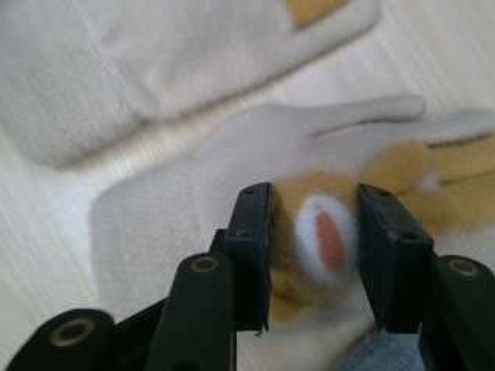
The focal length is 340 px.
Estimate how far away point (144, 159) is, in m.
0.16
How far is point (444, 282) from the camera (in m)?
0.06
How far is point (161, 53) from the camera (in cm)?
14.9
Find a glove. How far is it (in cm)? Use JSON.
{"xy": [158, 215], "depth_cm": 12.9}
